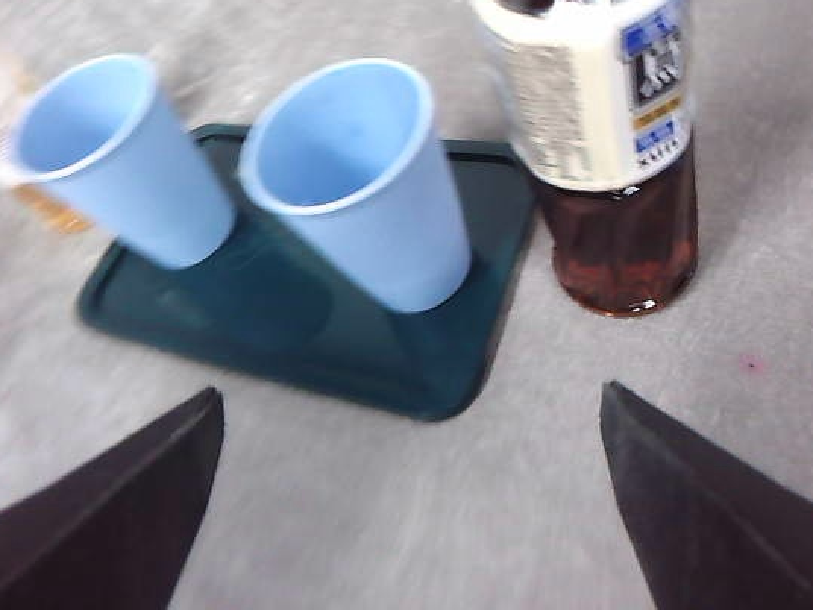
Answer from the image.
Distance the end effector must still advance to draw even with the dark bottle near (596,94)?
108 mm.

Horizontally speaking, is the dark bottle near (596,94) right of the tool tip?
Yes.

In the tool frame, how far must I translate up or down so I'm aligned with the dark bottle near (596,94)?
39 mm up.

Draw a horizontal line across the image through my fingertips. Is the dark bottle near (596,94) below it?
No.

